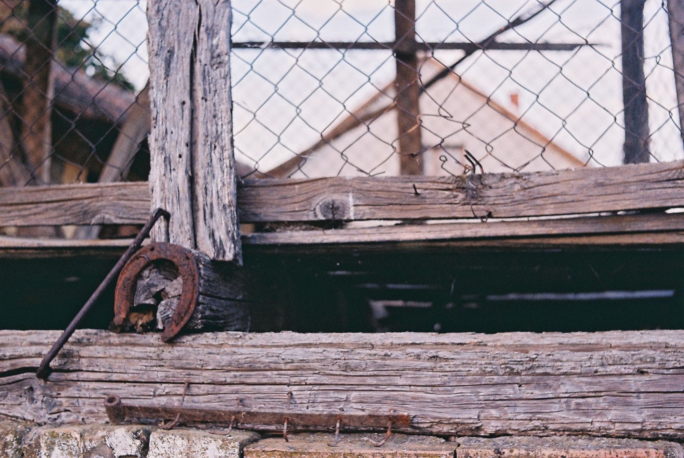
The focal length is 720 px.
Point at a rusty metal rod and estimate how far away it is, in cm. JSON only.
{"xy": [258, 417], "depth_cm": 100.6}
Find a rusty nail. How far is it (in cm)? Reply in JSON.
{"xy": [178, 413], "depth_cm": 101.4}
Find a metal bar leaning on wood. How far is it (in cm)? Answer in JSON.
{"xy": [98, 293], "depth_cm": 106.1}
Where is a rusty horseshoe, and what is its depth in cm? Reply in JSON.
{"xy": [143, 263], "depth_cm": 104.7}
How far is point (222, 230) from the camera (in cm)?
108.8
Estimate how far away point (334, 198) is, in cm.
115.4
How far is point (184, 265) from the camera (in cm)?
103.4
